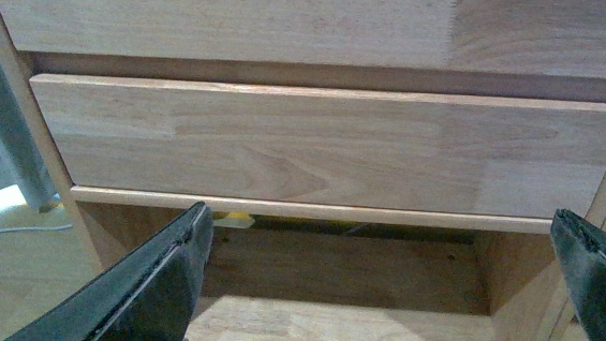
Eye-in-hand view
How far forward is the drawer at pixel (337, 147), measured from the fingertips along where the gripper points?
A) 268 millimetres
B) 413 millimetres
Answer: A
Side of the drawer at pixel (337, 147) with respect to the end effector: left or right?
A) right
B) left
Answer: B
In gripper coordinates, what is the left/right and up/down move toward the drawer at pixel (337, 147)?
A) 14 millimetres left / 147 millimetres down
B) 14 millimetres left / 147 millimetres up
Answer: A
